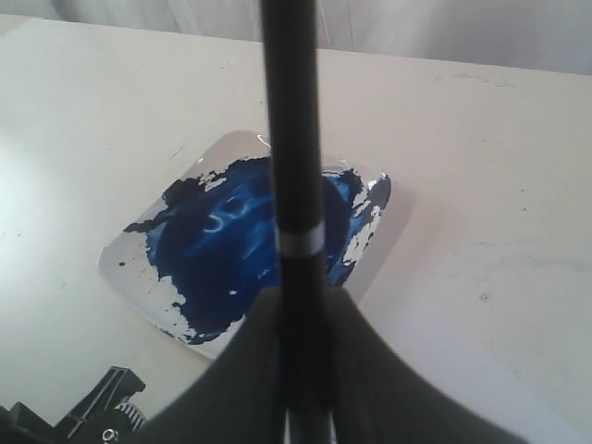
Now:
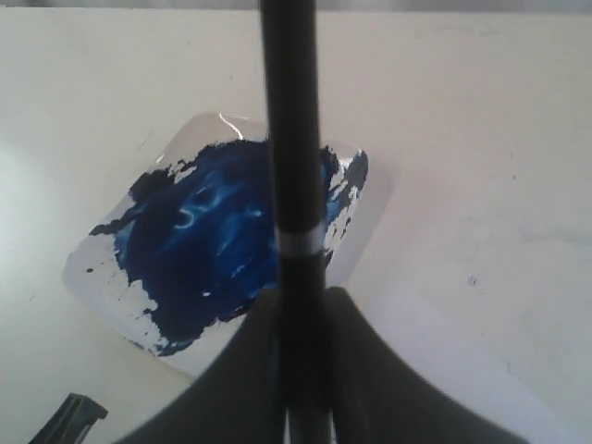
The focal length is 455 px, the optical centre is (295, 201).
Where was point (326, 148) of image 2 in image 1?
[350, 170]
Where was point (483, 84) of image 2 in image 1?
[498, 126]
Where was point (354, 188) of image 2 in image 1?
[377, 207]
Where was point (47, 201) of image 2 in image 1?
[84, 198]
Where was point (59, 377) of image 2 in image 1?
[91, 358]
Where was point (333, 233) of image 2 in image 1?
[355, 246]
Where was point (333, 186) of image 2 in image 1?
[356, 204]
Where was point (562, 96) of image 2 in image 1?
[571, 142]
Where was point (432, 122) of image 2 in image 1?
[451, 155]
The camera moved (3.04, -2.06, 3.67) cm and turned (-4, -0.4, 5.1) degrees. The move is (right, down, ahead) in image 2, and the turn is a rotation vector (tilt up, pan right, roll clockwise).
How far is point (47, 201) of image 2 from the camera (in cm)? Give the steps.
Match in image 1: (84, 198)
Lens distortion: small
Without the rotation = (84, 198) rotated by (4, 0.4, -5.1) degrees = (87, 185)
Shift in x = 87 − 47 = 40 px
Pixels from centre = 87 − 295 = -208 px
Depth = (focal length × move right − pixels from centre × move ahead) / shift = (455 × 3.04 − (-208) × 3.67) / 40 = (1383.2 − (-763.36)) / 40 = 2146.56 / 40 = 53.7 cm
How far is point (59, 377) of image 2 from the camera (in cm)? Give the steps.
Match in image 1: (91, 358)
Lens distortion: small
Without the rotation = (91, 358) rotated by (4, 0.4, -5.1) degrees = (112, 340)
Shift in x = 112 − 59 = 53 px
Pixels from centre = 112 − 295 = -183 px
Depth = (focal length × move right − pixels from centre × move ahead) / shift = (455 × 3.04 − (-183) × 3.67) / 53 = (1383.2 − (-671.61)) / 53 = 2054.81 / 53 = 38.8 cm
